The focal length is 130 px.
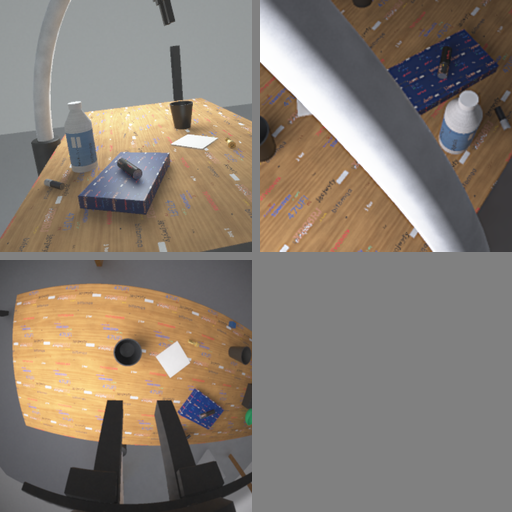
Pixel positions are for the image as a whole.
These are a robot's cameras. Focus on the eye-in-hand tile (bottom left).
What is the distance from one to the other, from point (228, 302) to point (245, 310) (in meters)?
0.365

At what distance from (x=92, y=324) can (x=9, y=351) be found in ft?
5.633

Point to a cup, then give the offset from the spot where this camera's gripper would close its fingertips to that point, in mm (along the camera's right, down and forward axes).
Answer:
(128, 352), offset (-6, -126, 291)

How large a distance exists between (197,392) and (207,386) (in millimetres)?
68

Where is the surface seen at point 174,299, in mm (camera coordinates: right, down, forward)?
(155, -284, 343)

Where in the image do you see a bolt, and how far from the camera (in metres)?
(193,343), 0.381 metres

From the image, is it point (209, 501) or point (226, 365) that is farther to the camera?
point (226, 365)

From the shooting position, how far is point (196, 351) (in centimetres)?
40.4

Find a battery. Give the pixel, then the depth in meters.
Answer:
[207, 414], 0.450 meters

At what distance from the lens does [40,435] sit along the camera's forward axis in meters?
1.709

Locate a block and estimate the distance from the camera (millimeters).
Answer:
[232, 325], 340 millimeters

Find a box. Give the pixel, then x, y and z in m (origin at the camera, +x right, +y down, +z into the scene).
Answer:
(199, 407), at (0.291, 0.087, 0.459)

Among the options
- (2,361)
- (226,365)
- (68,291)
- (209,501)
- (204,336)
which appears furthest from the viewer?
(2,361)

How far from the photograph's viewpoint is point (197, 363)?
420mm

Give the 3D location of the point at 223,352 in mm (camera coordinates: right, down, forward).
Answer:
(382, -134, 402)

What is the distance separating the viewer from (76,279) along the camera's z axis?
98.7 cm

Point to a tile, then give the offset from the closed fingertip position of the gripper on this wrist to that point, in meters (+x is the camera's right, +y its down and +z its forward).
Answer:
[173, 359], offset (0.147, -0.108, 0.300)

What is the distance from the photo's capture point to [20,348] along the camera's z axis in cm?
38.7

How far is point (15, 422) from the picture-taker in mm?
1641

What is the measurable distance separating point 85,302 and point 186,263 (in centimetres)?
149.3

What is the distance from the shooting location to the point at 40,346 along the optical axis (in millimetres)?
391

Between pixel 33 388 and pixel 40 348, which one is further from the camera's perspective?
pixel 33 388

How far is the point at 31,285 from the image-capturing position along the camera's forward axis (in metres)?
0.951
